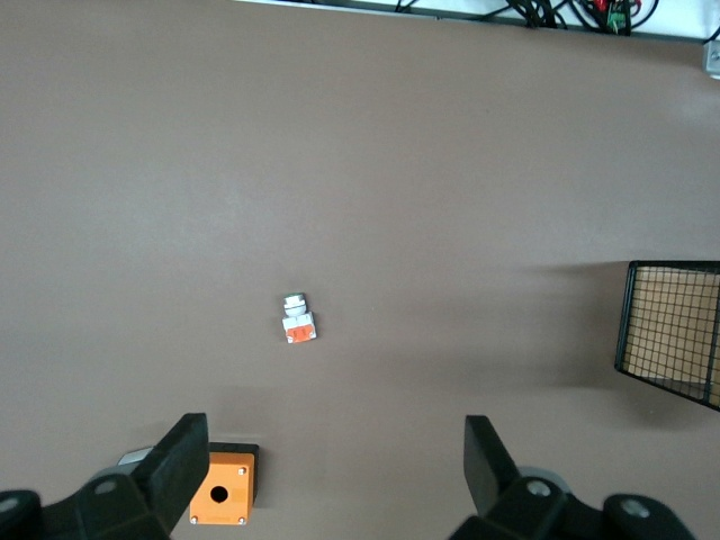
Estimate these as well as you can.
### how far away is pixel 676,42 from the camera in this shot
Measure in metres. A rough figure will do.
Around 0.60 metres.

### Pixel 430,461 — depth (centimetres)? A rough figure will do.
It's roughly 61 centimetres from the lens.

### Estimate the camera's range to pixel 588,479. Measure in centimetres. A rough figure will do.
62 centimetres.

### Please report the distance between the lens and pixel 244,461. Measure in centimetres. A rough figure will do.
The camera is 55 centimetres from pixel 244,461.

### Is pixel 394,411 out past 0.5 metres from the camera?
Yes

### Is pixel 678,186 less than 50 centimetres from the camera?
No

